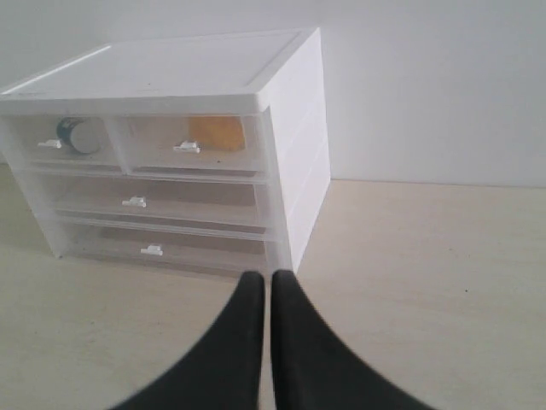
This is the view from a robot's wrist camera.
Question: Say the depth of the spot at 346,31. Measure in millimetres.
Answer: 559 millimetres

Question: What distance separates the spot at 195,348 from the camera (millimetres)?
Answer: 78 millimetres

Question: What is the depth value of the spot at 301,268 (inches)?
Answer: 20.6 inches

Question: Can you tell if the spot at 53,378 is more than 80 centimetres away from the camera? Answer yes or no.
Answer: no

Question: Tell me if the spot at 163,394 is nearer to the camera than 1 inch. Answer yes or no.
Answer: no

